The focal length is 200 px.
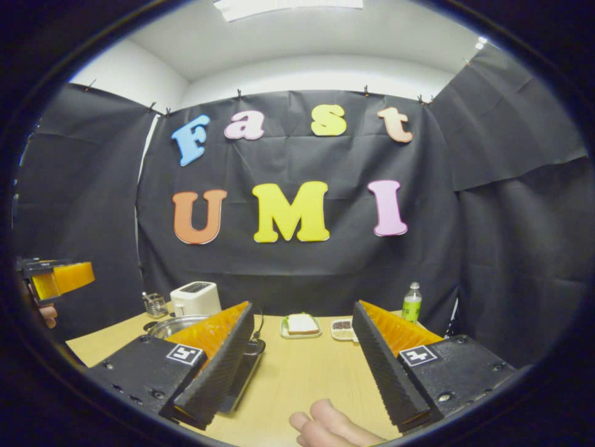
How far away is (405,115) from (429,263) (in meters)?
1.019

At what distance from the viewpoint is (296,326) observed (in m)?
0.608

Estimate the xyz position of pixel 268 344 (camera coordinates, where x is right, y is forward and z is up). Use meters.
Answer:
(-0.098, 0.531, -0.442)

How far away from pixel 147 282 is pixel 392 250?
133.0 centimetres

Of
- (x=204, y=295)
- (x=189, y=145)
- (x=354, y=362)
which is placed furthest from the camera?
(x=189, y=145)

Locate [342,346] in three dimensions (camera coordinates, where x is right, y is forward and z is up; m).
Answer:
(0.138, 0.499, -0.435)

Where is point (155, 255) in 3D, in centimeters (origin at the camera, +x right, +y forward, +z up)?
(-77.4, 87.4, -19.1)

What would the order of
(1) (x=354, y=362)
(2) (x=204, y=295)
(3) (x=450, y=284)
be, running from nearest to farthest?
(1) (x=354, y=362) < (2) (x=204, y=295) < (3) (x=450, y=284)

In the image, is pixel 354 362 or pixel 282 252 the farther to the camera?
pixel 282 252

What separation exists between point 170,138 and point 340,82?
126.3cm

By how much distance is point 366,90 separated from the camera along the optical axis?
102.7 cm

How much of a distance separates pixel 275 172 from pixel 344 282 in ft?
2.300

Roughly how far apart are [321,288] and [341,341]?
36.0cm

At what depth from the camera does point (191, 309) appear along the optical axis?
56.5 centimetres

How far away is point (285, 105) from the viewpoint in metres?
1.052

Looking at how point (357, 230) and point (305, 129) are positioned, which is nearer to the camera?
point (357, 230)

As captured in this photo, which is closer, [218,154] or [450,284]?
[450,284]

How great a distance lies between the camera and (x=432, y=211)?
84.9 centimetres

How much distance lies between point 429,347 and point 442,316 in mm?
1091

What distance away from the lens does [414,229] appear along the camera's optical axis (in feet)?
2.814

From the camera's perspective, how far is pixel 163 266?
87.4 centimetres

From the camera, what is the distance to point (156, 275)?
34.11 inches

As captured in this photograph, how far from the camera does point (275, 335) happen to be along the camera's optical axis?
593 millimetres
